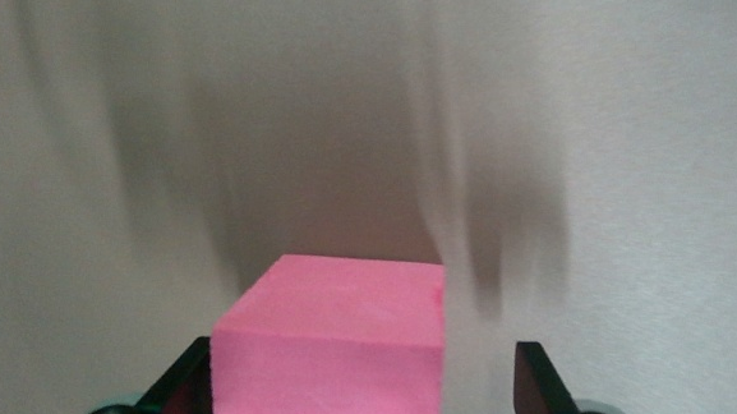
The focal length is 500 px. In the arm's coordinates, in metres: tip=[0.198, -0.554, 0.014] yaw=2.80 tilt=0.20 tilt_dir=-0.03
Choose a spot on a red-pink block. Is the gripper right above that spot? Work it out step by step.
Red-pink block: pixel (331, 378)
Spot straight below the gripper: (370, 366)
Offset right in the picture ≈ 0.001 m
Offset up in the picture ≈ 0.019 m (as if seen from straight overhead; perspective puts the point's pixel below the landing spot)
Picture right, in the arm's axes = (cos(yaw), sin(yaw)) = (cos(2.80), sin(2.80)) = (-0.942, 0.335)
Picture up, in the arm's axes = (-sin(yaw), cos(yaw)) = (-0.335, -0.942)
Move = offset right × picture right + offset up × picture up = 0.001 × (-0.942, 0.335) + 0.019 × (-0.335, -0.942) = (-0.007, -0.018) m
New position = tip + move = (0.198, -0.554) + (-0.007, -0.018) = (0.191, -0.572) m
Distance to move = √((-0.007)² + (-0.018)²) = 0.019 m
Lined up (within 0.02 m)? 0.019 < 0.02, so yes
